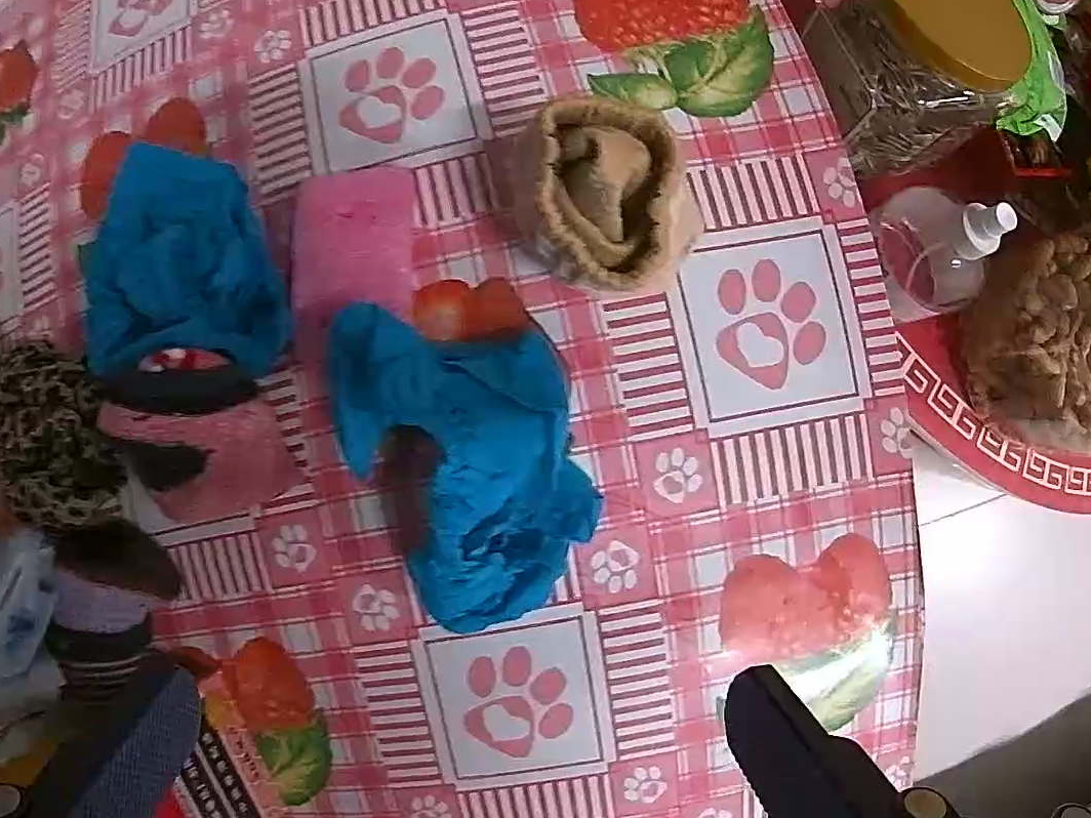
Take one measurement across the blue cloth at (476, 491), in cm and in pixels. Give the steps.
Real size: about 9.4 cm
Edge pixels: (430, 341), (514, 616)
Size in pixels = sqrt((514 - 430)^2 + (616 - 341)^2) = 288 px
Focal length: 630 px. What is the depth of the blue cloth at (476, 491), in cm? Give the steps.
Depth = focal length * real size / size in pixels = 630 * 9.4 / 288 = 20.6 cm
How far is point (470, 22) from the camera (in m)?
0.213
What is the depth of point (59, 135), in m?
0.247
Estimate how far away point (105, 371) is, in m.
0.206
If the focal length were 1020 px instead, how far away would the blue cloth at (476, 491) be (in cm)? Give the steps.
Depth = focal length * real size / size in pixels = 1020 * 9.4 / 288 = 33.3 cm
